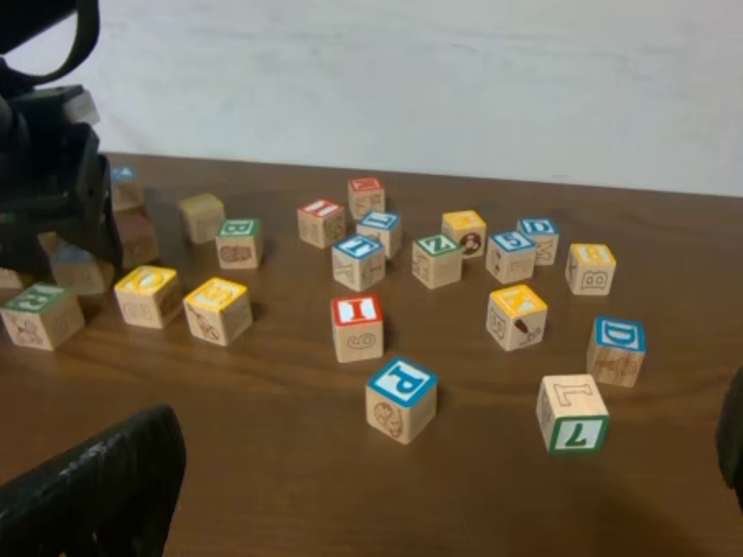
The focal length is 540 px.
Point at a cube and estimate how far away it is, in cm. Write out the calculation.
Pixel: (404, 386)
Opposite edges: (383, 433), (418, 366)
Size in the image = √((418 − 383)² + (433 − 366)²) = 76 px
True size ≈ 4.2 cm
Depth = focal length × true size ÷ size in the image = 540 × 4.2 ÷ 76 = 29.8 cm
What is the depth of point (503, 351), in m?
0.37
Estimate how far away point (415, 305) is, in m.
0.41
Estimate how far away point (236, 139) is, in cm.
60.9
